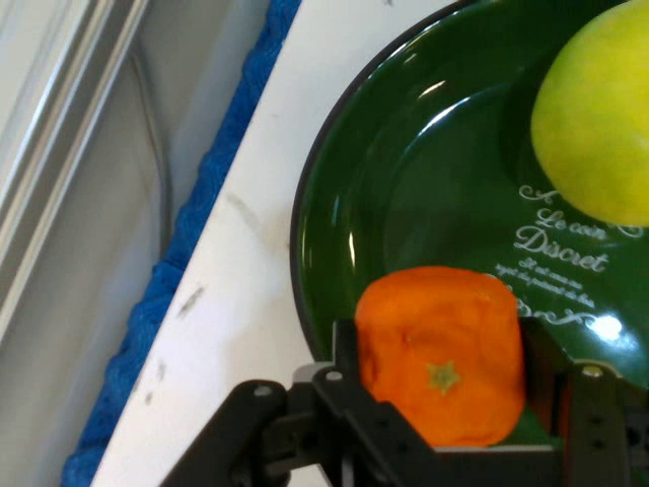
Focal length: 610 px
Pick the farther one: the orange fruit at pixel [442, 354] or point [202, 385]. point [202, 385]
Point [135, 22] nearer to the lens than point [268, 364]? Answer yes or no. no
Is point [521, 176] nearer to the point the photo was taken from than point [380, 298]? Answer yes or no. no
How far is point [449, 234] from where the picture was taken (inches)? approximately 11.4 inches
